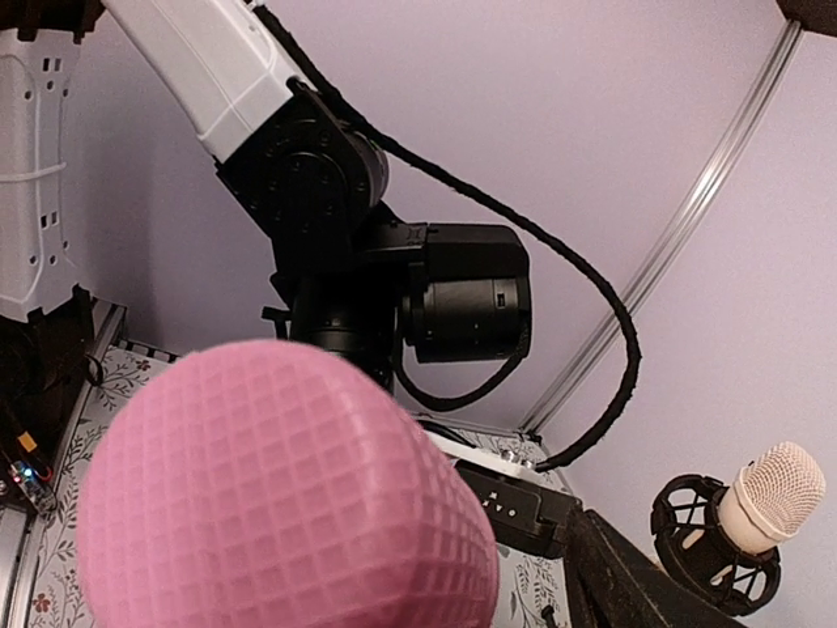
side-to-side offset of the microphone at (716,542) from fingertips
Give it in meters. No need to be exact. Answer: right 0.15
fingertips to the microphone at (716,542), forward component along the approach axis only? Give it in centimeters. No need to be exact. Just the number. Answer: 4
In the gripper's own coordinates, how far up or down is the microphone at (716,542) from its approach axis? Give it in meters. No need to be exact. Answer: down 0.10
